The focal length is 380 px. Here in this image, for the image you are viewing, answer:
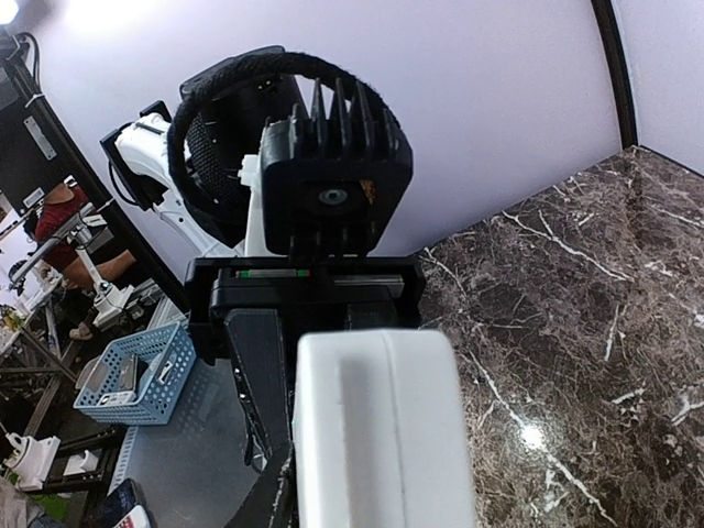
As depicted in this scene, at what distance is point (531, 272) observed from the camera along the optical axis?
50.5 cm

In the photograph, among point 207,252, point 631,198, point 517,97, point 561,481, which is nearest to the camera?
point 561,481

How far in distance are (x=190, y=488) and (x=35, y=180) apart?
691 mm

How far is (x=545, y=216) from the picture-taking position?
0.580m

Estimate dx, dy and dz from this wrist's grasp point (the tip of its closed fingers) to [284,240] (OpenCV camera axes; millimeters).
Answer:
(-18, -59, 19)

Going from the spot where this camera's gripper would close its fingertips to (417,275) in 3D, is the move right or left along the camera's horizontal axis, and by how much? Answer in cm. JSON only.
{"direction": "right", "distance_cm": 3.2}

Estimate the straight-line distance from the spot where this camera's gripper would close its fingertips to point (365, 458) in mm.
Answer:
43

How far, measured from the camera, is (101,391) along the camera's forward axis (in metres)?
0.743

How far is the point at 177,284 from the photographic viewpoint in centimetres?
71.9

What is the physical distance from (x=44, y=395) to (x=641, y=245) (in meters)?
3.743

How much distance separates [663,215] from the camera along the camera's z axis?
43.5 cm

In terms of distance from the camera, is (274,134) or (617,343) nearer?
(274,134)

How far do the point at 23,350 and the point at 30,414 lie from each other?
0.560m

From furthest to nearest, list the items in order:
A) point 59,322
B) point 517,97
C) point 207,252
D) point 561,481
1. point 59,322
2. point 517,97
3. point 207,252
4. point 561,481

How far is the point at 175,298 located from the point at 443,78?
66.3 cm

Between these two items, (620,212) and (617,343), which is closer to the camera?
(617,343)

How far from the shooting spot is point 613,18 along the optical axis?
1.582 feet

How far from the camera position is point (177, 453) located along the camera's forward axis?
54.0 cm

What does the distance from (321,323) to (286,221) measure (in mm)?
55

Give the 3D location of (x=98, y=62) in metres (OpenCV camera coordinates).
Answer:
(-0.411, -0.342, 0.481)

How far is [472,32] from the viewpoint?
52.8 centimetres

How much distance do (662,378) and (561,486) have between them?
6.30 inches

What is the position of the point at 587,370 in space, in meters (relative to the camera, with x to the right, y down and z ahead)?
(0.276, 0.117, 0.349)

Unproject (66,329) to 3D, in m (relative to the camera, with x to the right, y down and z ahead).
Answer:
(-2.595, 0.607, 2.872)

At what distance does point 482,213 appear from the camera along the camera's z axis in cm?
70.0

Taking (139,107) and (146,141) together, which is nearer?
(146,141)

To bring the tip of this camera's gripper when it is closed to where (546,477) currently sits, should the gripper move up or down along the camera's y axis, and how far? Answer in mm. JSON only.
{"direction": "down", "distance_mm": 155}
